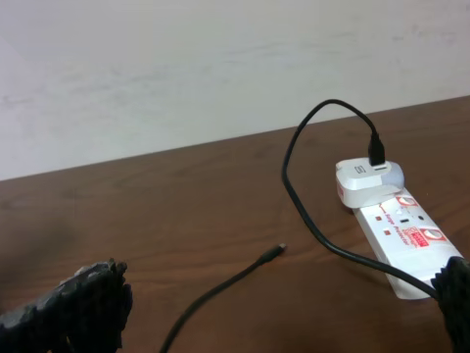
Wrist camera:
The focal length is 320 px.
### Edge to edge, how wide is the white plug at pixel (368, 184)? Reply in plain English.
The width across the white plug at pixel (368, 184) works out to 2.7 inches.

